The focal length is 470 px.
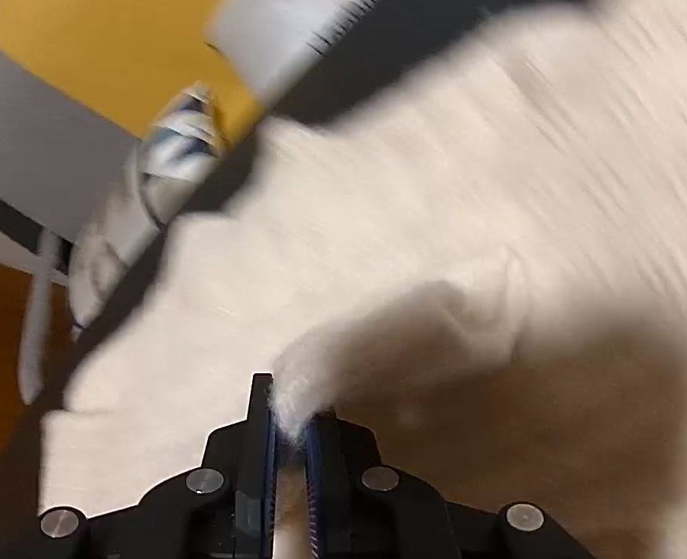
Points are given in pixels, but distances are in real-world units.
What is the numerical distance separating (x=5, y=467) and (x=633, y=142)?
960 millimetres

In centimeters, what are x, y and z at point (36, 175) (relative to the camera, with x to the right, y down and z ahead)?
(-68.7, -23.6, 88.1)

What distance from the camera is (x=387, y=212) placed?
0.17m

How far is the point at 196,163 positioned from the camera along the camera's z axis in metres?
0.68

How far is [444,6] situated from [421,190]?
0.12 metres

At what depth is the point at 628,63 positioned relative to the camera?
0.368ft

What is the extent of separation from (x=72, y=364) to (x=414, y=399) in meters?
0.48

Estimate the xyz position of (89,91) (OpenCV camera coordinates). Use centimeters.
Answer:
(-48.5, -36.8, 76.5)

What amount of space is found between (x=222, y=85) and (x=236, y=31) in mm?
193

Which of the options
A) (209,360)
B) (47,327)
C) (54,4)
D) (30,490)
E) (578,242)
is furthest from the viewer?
(47,327)

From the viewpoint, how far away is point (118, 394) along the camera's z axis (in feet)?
0.94

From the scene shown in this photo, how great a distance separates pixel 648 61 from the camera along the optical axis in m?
0.11

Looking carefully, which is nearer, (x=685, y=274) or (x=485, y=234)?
(x=685, y=274)

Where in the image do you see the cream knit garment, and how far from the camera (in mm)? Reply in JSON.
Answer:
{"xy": [557, 184], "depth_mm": 123}

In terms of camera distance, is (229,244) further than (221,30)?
No

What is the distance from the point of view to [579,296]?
0.11 metres

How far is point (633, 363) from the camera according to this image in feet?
0.31

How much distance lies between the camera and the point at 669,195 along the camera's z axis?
9.7 centimetres
